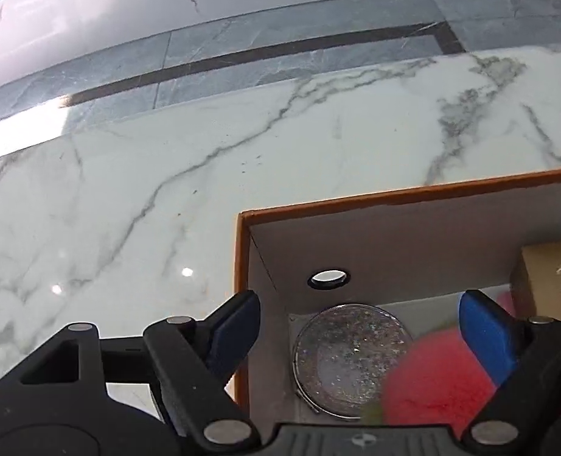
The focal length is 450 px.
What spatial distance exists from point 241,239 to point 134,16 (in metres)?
1.287

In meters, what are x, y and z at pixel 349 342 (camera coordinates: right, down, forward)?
(0.040, 0.069, 0.264)

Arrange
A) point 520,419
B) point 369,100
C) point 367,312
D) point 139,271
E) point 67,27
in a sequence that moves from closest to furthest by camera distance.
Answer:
point 520,419, point 367,312, point 139,271, point 369,100, point 67,27

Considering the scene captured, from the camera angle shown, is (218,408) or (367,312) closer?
(218,408)

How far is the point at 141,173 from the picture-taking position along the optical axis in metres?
0.381

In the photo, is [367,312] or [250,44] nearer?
[367,312]

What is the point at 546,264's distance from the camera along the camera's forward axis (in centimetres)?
19.9

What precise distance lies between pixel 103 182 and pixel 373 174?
0.773 feet

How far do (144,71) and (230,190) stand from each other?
0.980m

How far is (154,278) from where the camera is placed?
0.321 metres

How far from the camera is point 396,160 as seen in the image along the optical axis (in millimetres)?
337

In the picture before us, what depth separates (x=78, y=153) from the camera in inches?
16.39

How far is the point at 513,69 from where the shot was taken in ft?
1.224

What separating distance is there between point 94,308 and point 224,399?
0.277 meters

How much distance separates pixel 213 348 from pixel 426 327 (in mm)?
183

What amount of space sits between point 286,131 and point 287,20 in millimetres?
953

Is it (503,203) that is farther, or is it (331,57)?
(331,57)

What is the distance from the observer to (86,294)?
32.4 centimetres

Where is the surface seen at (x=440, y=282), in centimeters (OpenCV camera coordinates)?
(9.2, 3.3, 25.1)

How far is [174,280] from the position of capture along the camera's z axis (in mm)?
317

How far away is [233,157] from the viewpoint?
37.0cm

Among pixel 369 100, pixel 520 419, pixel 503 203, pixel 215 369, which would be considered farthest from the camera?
pixel 369 100

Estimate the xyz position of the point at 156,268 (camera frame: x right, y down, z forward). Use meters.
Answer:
(-0.092, 0.030, 0.325)
